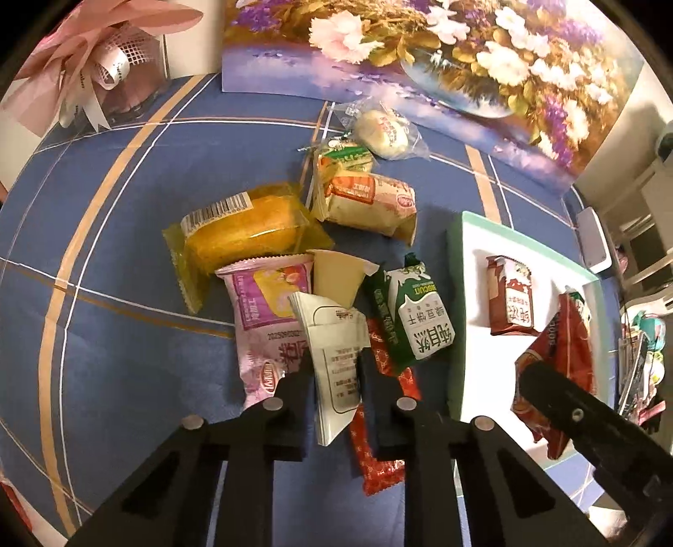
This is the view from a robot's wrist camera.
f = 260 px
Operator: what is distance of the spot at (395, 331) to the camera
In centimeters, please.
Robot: 16.2
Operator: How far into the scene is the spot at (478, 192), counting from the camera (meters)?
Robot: 0.263
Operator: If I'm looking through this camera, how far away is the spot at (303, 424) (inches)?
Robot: 2.9
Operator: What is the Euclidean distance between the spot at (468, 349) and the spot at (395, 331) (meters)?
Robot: 0.080
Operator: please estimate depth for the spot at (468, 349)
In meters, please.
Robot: 0.190
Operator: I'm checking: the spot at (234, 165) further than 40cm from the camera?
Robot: no
